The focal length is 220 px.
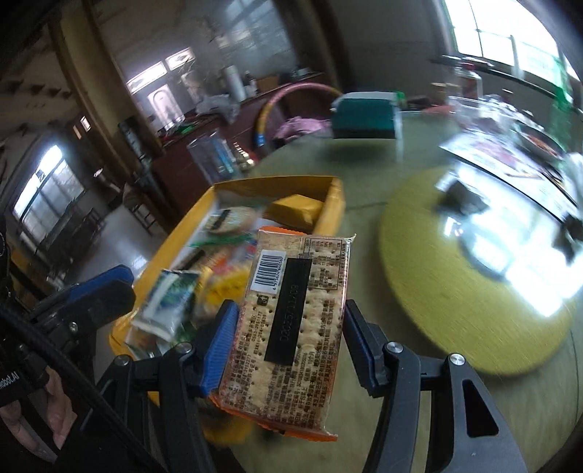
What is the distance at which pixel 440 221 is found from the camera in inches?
9.06

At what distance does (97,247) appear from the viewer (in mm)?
2701

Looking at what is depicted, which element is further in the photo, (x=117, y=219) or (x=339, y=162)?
(x=117, y=219)

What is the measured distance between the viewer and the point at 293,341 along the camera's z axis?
0.10 meters

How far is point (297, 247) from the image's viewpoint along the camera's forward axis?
12.6 centimetres

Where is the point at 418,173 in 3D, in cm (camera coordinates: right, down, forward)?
(20.5, -11.4, 29.8)

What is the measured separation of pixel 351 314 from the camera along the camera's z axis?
98 mm

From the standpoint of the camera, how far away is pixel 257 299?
0.368ft

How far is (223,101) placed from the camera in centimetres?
103.2

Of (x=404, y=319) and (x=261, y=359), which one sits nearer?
(x=261, y=359)

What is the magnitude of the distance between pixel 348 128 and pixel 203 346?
44.7cm

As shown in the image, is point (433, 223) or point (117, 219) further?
point (117, 219)

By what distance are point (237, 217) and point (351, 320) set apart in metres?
0.24

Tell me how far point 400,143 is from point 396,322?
15.00 inches

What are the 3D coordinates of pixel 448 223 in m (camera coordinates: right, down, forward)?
(0.195, -0.028, 0.224)

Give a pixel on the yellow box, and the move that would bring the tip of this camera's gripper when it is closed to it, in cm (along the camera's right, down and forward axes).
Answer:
[277, 184], offset (-1.7, -12.5, 18.3)

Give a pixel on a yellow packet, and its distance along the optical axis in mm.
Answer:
[295, 209], 242 mm

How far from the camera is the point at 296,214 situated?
24.1 centimetres

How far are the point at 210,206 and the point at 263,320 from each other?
308 millimetres
